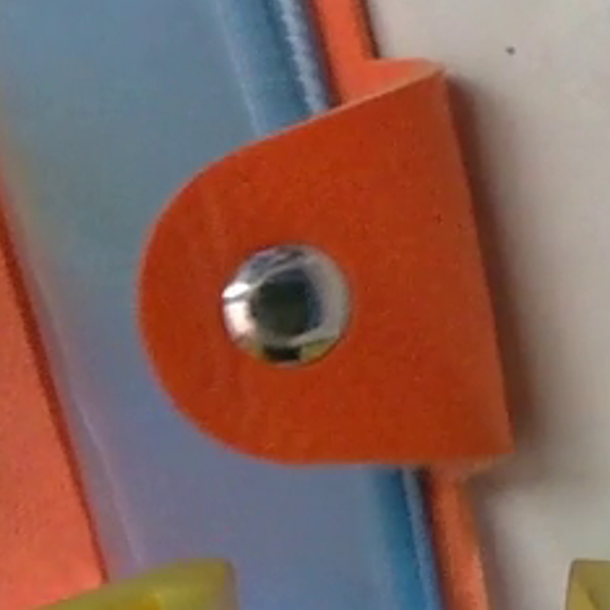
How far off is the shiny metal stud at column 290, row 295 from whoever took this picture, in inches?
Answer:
Somewhere near 3.3 inches.
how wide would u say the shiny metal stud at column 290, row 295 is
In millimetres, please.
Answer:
It measures about 10 millimetres.
